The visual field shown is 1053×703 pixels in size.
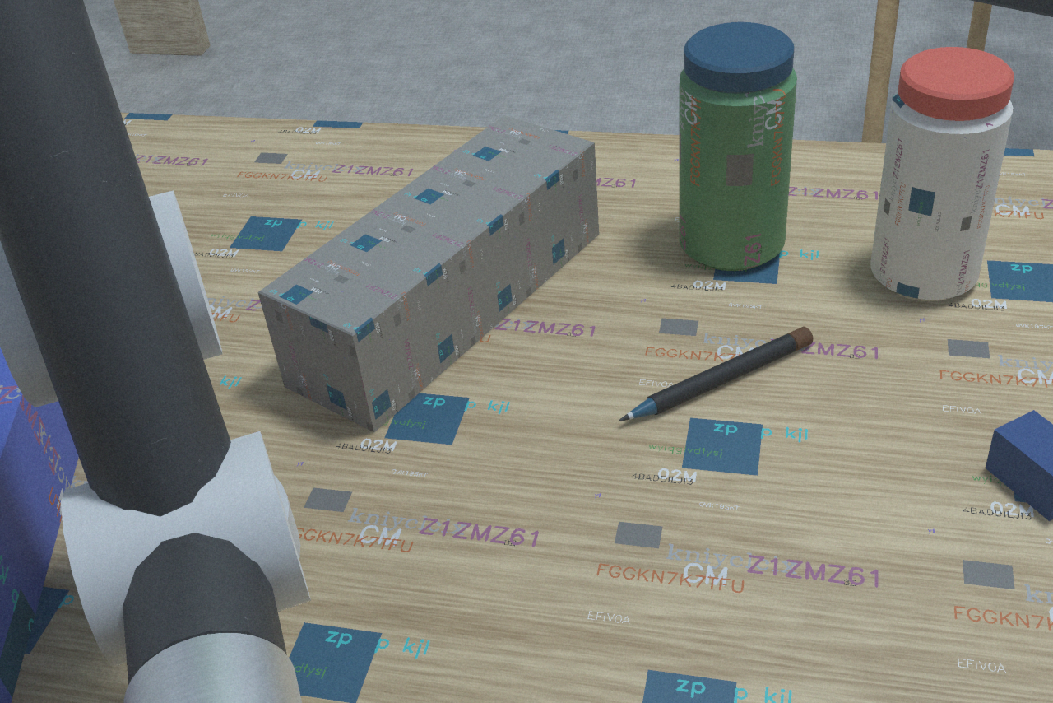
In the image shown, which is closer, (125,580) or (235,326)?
(125,580)

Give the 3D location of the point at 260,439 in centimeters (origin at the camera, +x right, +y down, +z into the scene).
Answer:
(-9.9, 3.3, 44.4)

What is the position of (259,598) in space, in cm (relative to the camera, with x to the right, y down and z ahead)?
(-9.1, 8.4, 40.6)

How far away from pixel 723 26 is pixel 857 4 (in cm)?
198.1

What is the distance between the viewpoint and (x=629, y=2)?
2.586 metres

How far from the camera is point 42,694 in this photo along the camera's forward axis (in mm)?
527

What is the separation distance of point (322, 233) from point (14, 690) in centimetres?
35.7

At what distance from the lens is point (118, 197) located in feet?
1.339

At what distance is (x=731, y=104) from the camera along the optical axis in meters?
0.644

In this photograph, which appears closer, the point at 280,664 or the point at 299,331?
the point at 280,664

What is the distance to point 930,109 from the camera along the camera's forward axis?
608mm

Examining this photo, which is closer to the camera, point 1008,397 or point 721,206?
point 1008,397

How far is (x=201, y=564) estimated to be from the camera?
40.5 cm

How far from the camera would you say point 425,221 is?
2.184 ft

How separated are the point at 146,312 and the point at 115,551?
8.3cm

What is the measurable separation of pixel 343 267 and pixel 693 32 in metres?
1.962

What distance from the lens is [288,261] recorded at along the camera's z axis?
2.515 ft
